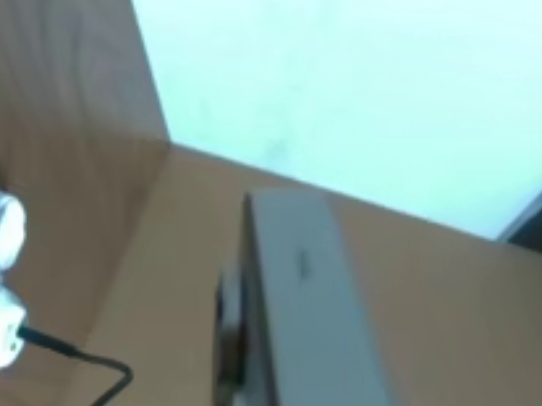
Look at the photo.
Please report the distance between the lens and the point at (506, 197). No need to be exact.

84 cm

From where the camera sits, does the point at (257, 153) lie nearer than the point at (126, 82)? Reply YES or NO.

NO

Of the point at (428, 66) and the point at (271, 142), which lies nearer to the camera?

the point at (428, 66)

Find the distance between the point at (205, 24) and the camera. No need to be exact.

70 cm

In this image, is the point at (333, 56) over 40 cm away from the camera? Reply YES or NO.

YES

